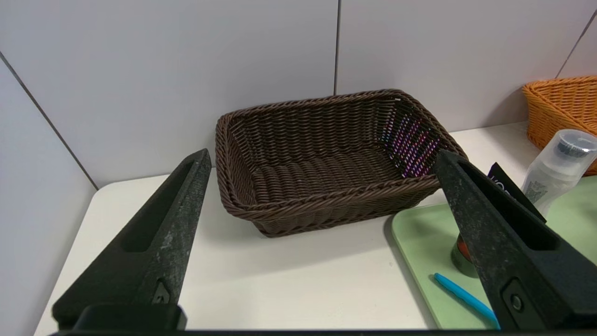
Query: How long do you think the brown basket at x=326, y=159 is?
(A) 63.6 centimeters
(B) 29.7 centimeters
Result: B
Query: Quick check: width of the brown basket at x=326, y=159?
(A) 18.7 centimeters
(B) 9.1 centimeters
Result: A
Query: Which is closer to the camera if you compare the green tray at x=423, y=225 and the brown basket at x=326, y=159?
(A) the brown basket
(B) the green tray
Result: B
